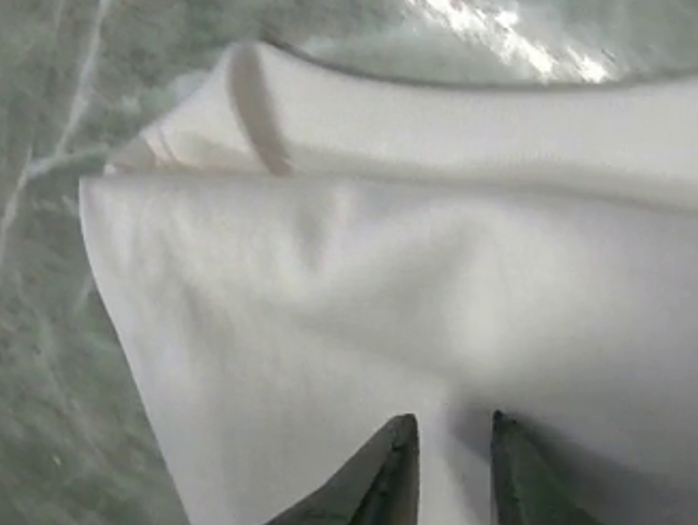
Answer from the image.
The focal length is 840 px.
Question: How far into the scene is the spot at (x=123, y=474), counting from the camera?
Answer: 10.1 inches

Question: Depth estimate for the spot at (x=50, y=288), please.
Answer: 9.5 inches

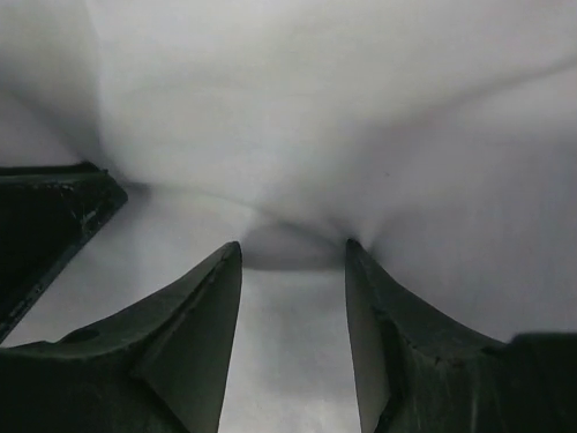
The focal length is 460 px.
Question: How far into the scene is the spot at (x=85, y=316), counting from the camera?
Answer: 7.6 inches

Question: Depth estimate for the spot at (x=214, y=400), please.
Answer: 4.4 inches

